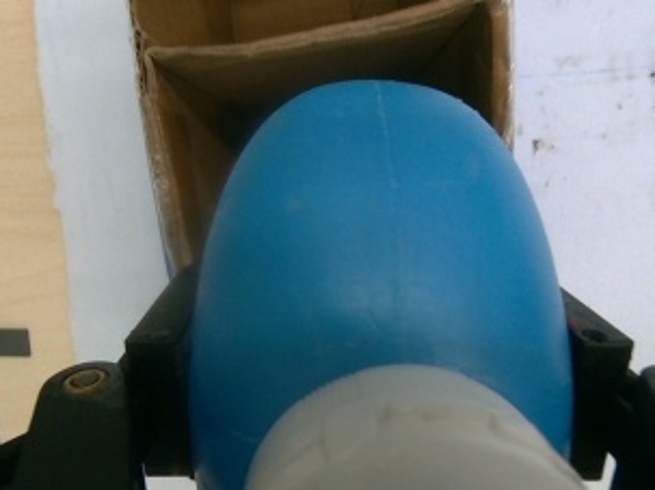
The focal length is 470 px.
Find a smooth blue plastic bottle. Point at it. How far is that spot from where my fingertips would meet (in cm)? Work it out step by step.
Where the fingertips would meet: at (349, 290), depth ≈ 11.4 cm
Smooth blue plastic bottle: at (377, 264), depth ≈ 7.0 cm
Ahead = object depth - fingertip depth = 7.0 - 11.4 = -4.4 cm
Right of the fingertips ≈ 0.0 cm
Down from the fingertips ≈ -0.7 cm
Distance = √(ahead² + right² + down²) = √((-4.4)² + 0.0² + (-0.7)²) = 4.5 cm
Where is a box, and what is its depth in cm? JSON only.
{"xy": [234, 55], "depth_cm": 12.8}
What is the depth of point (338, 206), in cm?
7.3
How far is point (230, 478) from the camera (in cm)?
7.0
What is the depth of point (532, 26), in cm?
27.4
